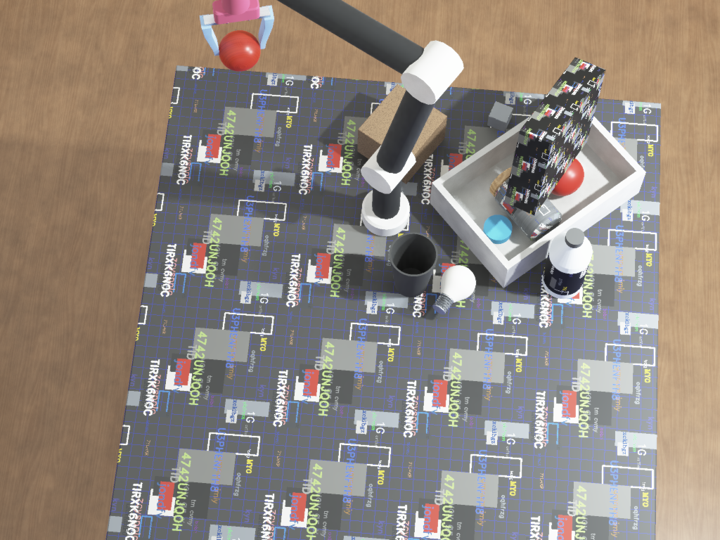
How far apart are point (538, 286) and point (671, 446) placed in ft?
2.99

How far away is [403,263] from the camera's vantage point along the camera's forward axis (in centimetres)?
286.5

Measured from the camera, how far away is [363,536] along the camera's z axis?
269.4 cm

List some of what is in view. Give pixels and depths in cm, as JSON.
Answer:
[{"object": "box", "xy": [554, 136], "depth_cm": 269.1}, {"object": "cap", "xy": [498, 228], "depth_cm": 290.0}]

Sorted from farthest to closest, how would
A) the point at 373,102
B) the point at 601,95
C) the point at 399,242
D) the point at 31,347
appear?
1. the point at 601,95
2. the point at 31,347
3. the point at 373,102
4. the point at 399,242

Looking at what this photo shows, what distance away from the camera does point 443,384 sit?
9.192 ft

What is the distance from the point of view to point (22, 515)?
3558mm

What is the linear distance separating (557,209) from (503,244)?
0.11 meters

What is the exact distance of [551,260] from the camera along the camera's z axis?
9.112 feet

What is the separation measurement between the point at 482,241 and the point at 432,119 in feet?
0.79

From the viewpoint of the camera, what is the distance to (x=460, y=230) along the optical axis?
2887 mm

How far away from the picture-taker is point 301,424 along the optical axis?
277.0cm

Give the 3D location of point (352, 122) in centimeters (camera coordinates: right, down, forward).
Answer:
(-1.3, -25.8, 300.3)

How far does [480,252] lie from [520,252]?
79mm

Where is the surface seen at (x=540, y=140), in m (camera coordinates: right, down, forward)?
(0.282, -0.203, 2.686)

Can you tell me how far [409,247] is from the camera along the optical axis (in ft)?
9.27

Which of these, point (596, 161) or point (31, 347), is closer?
point (596, 161)

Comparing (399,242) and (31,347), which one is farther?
(31,347)
